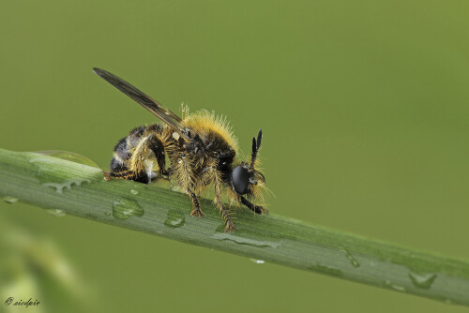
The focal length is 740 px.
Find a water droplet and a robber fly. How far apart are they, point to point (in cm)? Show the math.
Water droplet: pixel (243, 239), depth ≈ 6.1 cm
Robber fly: pixel (187, 156), depth ≈ 7.5 cm
Offset in the image plane ≈ 0.9 cm
Depth offset = 7.5 - 6.1 = 1.4 cm
Total distance = √(offset in the image plane² + depth offset²) = √(0.9² + 1.4²) = 1.7 cm
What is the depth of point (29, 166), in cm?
5.8
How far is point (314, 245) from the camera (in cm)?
5.9
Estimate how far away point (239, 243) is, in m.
0.06
